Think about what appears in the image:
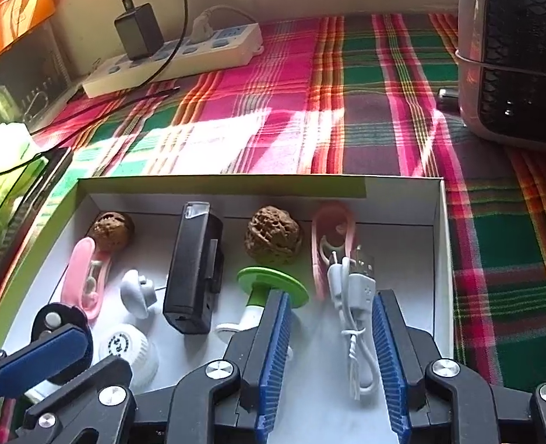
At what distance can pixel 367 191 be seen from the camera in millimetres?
171

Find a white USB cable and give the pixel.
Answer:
(352, 315)

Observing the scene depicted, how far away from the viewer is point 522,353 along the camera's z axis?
12.2 cm

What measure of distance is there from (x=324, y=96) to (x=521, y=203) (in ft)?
0.585

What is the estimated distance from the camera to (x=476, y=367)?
127 mm

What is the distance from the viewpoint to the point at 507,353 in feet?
0.411

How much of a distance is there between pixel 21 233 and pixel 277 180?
24.8 cm

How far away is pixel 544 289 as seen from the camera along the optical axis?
136mm

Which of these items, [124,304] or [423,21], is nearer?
[124,304]

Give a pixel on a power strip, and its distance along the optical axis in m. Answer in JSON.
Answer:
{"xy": [179, 56], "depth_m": 0.378}

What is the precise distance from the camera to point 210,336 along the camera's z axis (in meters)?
0.170

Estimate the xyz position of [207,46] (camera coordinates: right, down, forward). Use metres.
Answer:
(-0.081, -0.197, 0.372)

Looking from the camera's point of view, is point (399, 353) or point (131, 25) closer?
point (399, 353)

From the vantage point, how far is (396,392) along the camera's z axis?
74mm

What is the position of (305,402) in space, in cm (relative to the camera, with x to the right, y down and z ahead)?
(1.1, 7.6, 13.8)

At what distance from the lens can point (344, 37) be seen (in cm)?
37.0

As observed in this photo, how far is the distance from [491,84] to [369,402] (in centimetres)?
18.3

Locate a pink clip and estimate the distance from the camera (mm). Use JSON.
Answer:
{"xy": [331, 237], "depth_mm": 171}

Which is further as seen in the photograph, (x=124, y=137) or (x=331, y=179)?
(x=124, y=137)

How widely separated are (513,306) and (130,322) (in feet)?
0.653
